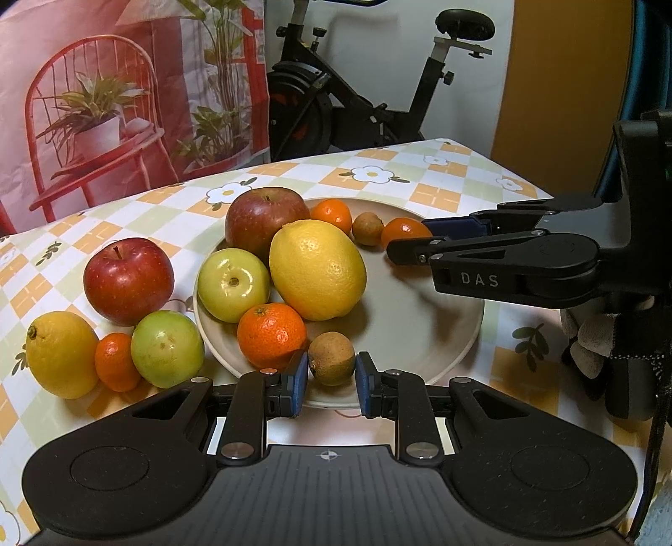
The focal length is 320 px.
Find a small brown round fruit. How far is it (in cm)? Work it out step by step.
Pixel: (330, 351)
Endpoints: (331, 332), (331, 386)
Size in pixels = 386 - 332 = 54 px
Real size: about 2.7 cm
Depth = focal length * real size / size in pixels = 320 * 2.7 / 54 = 16.0 cm
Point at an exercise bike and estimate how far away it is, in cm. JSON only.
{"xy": [306, 124], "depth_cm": 119.8}
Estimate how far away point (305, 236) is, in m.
0.18
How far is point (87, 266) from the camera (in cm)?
17.1
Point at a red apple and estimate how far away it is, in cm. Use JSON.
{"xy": [129, 279], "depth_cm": 17.4}
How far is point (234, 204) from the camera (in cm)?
21.2
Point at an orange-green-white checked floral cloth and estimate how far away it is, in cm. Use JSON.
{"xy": [435, 179], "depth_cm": 37.8}
